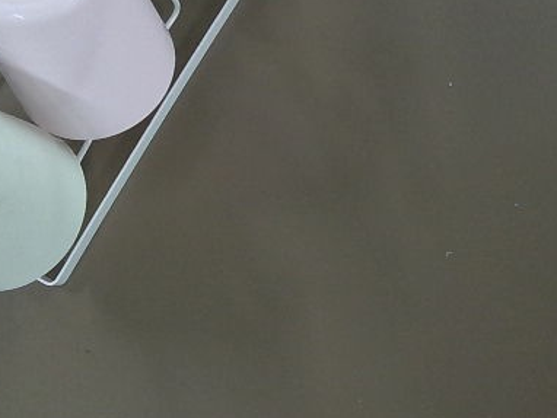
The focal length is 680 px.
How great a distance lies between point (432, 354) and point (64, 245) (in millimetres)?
199

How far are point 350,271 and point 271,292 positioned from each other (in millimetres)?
44

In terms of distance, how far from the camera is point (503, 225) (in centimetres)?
37.5

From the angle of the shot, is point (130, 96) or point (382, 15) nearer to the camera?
point (130, 96)

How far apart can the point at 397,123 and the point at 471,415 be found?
0.526 ft

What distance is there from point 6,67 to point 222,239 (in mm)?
160

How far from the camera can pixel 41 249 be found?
0.915 feet

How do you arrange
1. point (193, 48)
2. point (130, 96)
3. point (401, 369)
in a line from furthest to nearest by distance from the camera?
point (193, 48) → point (401, 369) → point (130, 96)

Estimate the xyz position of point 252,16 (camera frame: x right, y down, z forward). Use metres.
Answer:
(-0.015, -0.114, 0.393)

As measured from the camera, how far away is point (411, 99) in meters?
0.384

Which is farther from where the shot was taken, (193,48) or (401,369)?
(193,48)

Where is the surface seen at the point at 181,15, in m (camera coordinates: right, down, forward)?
(-0.058, -0.115, 0.394)

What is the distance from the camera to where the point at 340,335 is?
14.61 inches

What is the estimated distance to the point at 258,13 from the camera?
1.290 ft

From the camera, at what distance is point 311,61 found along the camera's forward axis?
1.275ft

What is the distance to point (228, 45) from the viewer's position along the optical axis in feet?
1.285

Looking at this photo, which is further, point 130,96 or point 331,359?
point 331,359

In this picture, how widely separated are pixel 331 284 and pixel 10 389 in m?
0.184

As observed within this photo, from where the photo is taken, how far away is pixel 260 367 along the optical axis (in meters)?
0.371

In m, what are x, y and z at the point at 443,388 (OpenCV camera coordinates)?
(0.087, 0.094, 0.366)

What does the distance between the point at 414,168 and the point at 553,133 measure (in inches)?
3.12

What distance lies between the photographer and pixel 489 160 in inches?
14.92

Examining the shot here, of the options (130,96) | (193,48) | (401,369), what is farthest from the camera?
(193,48)
